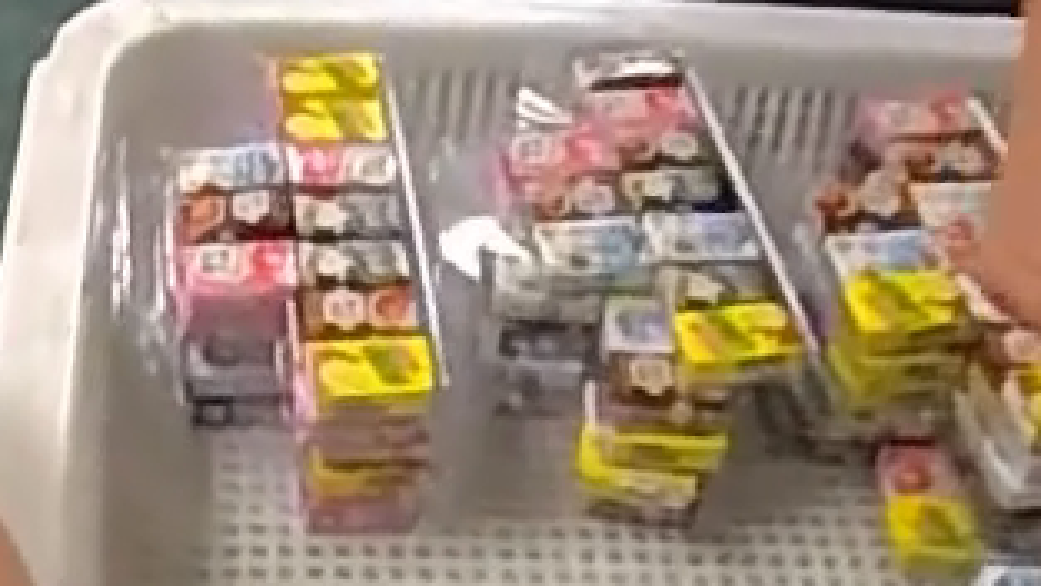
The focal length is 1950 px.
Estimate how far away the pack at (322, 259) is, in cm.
46.5
